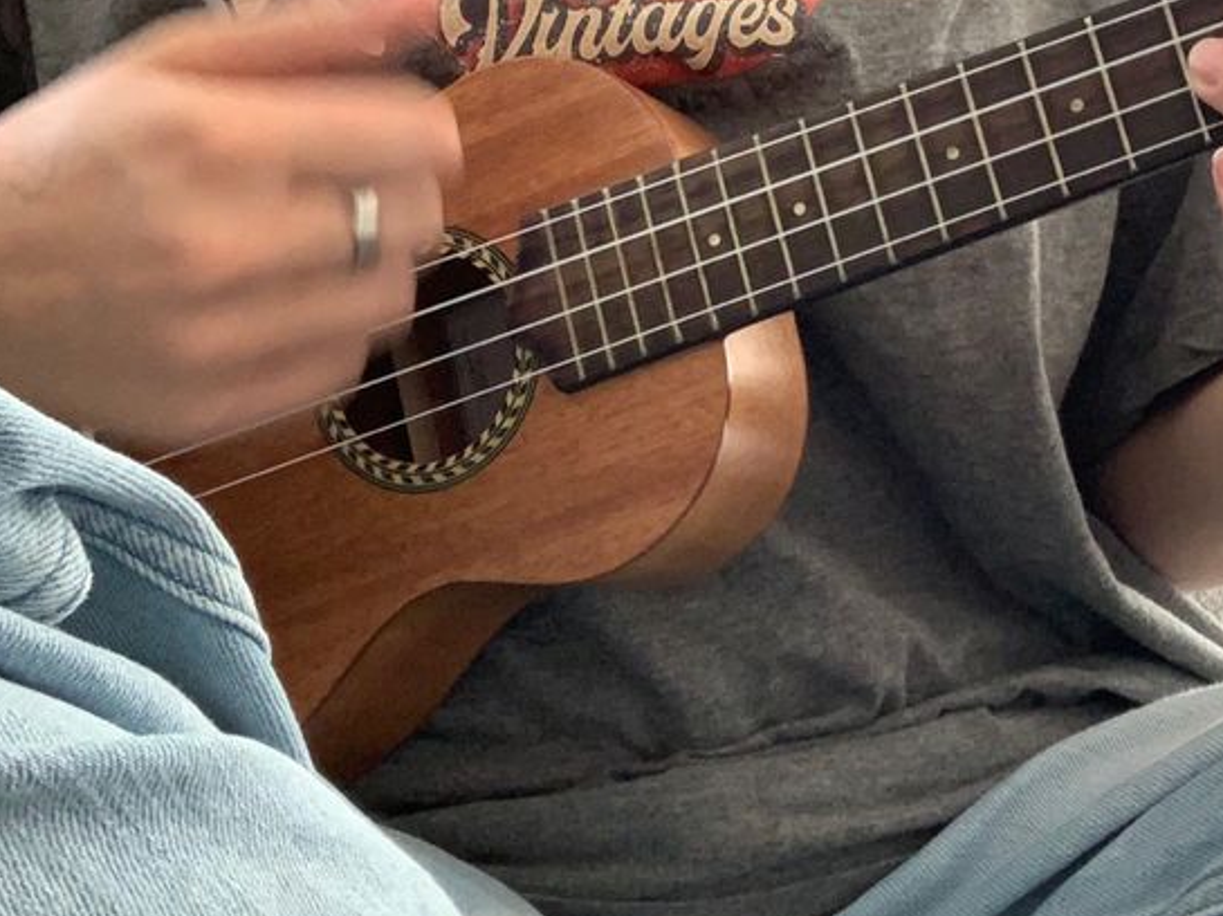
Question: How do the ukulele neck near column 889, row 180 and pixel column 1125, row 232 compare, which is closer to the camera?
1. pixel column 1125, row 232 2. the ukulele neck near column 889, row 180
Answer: 2. the ukulele neck near column 889, row 180

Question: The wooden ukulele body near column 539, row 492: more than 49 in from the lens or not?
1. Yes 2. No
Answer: 2. No

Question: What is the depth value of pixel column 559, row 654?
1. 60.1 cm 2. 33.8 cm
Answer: 1. 60.1 cm

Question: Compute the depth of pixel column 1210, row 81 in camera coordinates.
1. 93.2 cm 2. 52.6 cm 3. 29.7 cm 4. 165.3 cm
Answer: 2. 52.6 cm

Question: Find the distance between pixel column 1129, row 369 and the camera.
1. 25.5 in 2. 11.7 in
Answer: 1. 25.5 in

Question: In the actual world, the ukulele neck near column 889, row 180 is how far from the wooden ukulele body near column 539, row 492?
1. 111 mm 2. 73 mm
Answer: 1. 111 mm

